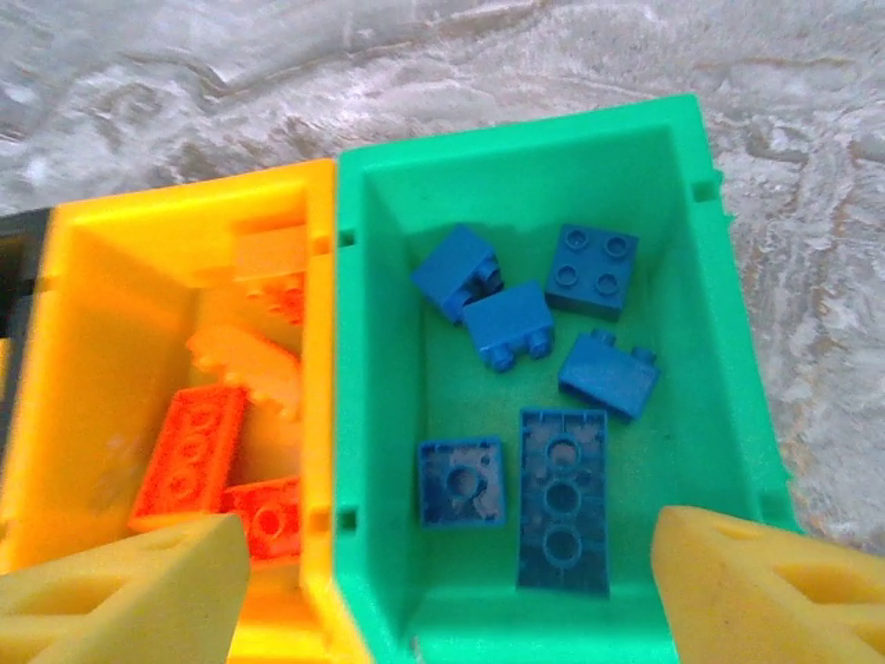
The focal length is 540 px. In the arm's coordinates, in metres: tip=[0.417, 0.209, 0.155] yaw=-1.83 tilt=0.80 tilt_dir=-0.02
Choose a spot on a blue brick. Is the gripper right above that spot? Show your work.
Blue brick: at (563, 529)
Going straight down, the gripper lands at: (523, 525)
Offset right in the image ≈ 0.014 m
Offset up in the image ≈ -0.002 m
Image right, in the arm's axes = (cos(yaw), sin(yaw)) = (cos(-1.83), sin(-1.83)) = (-0.256, -0.967)
Image up, in the arm's axes = (-sin(yaw), cos(yaw)) = (0.967, -0.256)
Move = offset right · image right + offset up · image up = 0.014 · (-0.256, -0.967) + (-0.002) · (0.967, -0.256) = (-0.006, -0.013) m
Target = tip + move = (0.417, 0.209) + (-0.006, -0.013) = (0.411, 0.196) m
Length of the move = √((-0.006)² + (-0.013)²) = 0.014 m
Lined up (within 0.02 m)? 0.014 < 0.02, so yes
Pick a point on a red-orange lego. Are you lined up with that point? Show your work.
Red-orange lego: at (185, 477)
Going straight down, the gripper lands at: (523, 525)
Offset right in the image ≈ -0.136 m
Offset up in the image ≈ 0.020 m
Image right, in the arm's axes = (cos(yaw), sin(yaw)) = (cos(-1.83), sin(-1.83)) = (-0.256, -0.967)
Image up, in the arm's axes = (-sin(yaw), cos(yaw)) = (0.967, -0.256)
Move = offset right · image right + offset up · image up = -0.136 · (-0.256, -0.967) + 0.020 · (0.967, -0.256) = (0.054, 0.126) m
Target = tip + move = (0.417, 0.209) + (0.054, 0.126) = (0.471, 0.335) m
Length of the move = √(0.054² + 0.126²) = 0.137 m
Lined up (within 0.02 m)? 0.137 ≥ 0.02, so no
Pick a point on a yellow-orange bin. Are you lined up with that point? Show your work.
Yellow-orange bin: at (148, 269)
Going straight down, the gripper lands at: (523, 525)
Offset right in the image ≈ -0.159 m
Offset up in the image ≈ 0.111 m
Image right, in the arm's axes = (cos(yaw), sin(yaw)) = (cos(-1.83), sin(-1.83)) = (-0.256, -0.967)
Image up, in the arm's axes = (-sin(yaw), cos(yaw)) = (0.967, -0.256)
Move = offset right · image right + offset up · image up = -0.159 · (-0.256, -0.967) + 0.111 · (0.967, -0.256) = (0.148, 0.125) m
Target = tip + move = (0.417, 0.209) + (0.148, 0.125) = (0.565, 0.334) m
Length of the move = √(0.148² + 0.125²) = 0.194 m
Lined up (within 0.02 m)? 0.194 ≥ 0.02, so no
